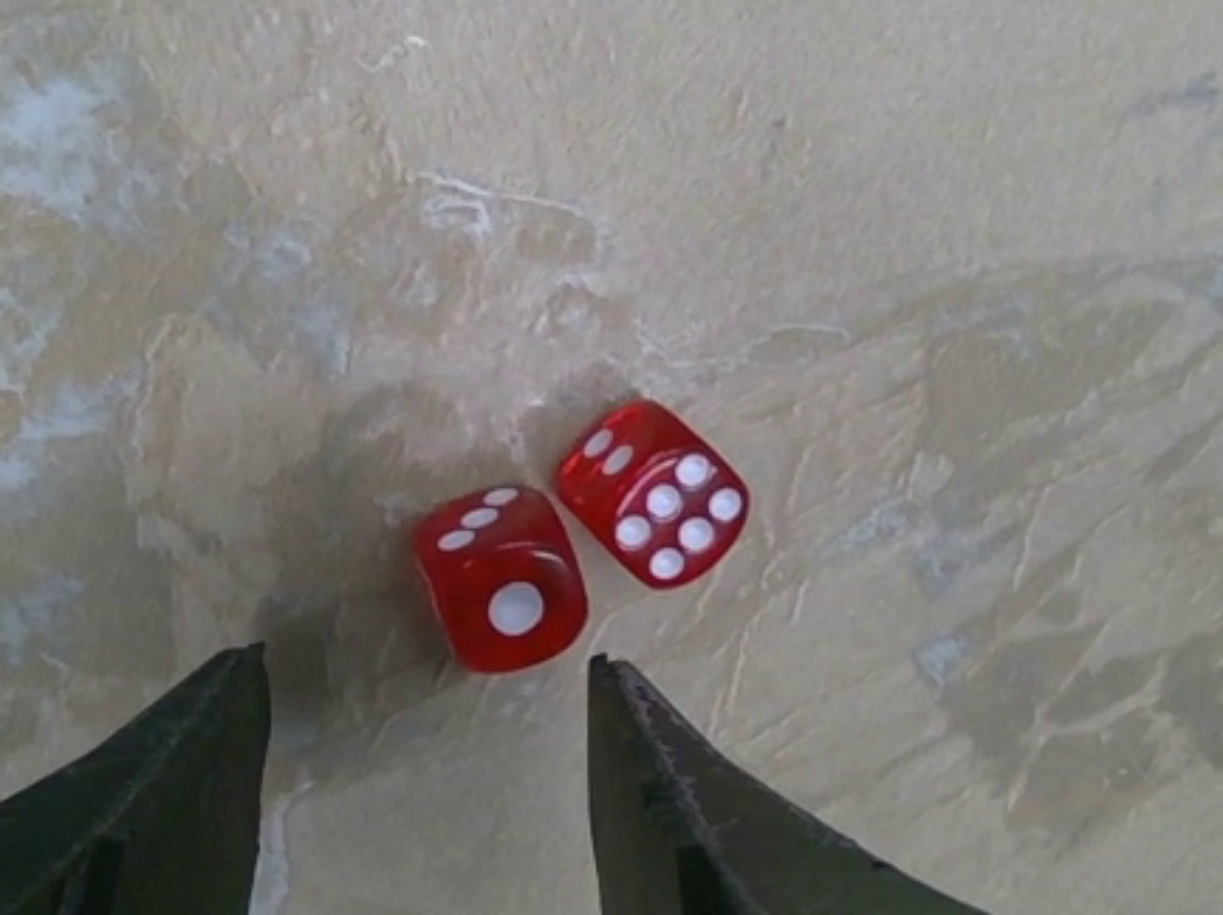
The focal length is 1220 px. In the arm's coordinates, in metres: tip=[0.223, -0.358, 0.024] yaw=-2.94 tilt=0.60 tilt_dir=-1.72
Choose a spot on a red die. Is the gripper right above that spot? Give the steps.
Red die: pixel (492, 546)
Where the gripper would land: (404, 633)
Error right in the picture ≈ 0.008 m
Error up in the picture ≈ 0.018 m
Picture right, in the arm's axes = (cos(yaw), sin(yaw)) = (cos(-2.94), sin(-2.94)) = (-0.980, -0.200)
Picture up, in the arm's axes = (-sin(yaw), cos(yaw)) = (0.200, -0.980)
Move = error right · picture right + error up · picture up = 0.008 · (-0.980, -0.200) + 0.018 · (0.200, -0.980) = (-0.004, -0.019) m
Goal = tip + move = (0.223, -0.358) + (-0.004, -0.019) = (0.219, -0.377) m
Distance to move = √((-0.004)² + (-0.019)²) = 0.019 m
Lined up (within 0.02 m)? 0.019 < 0.02, so yes
